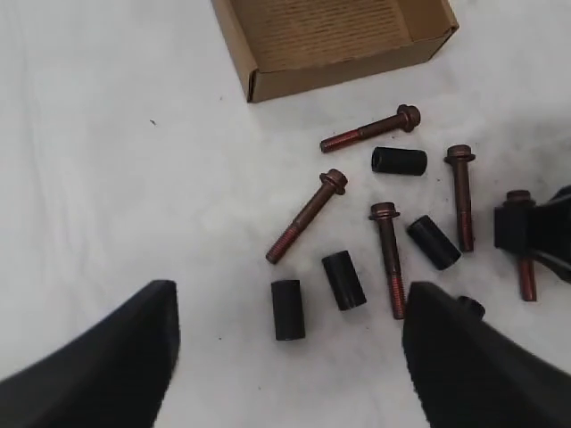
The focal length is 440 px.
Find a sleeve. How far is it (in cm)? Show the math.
Location: (288, 309)
Endpoints: (285, 280), (290, 340)
Apparent size = √((290 - 285)² + (340 - 280)²) = 60 px
Real size ≈ 3.4 cm
Distance = focal length × real size / apparent size = 440 × 3.4 / 60 = 24.9 cm
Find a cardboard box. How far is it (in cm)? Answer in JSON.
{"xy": [330, 41], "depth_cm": 32.8}
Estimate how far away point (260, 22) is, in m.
0.323
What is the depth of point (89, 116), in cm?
28.3
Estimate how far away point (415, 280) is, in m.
0.289
